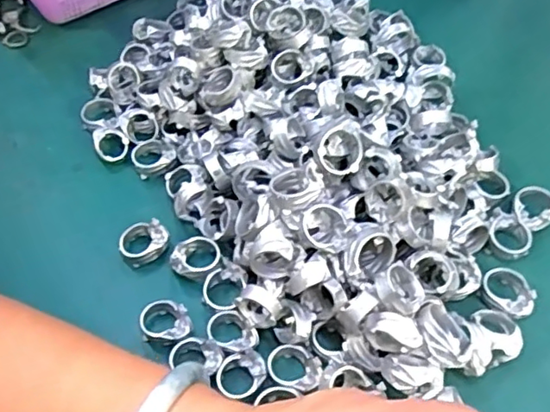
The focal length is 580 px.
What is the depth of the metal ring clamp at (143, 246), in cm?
35.3
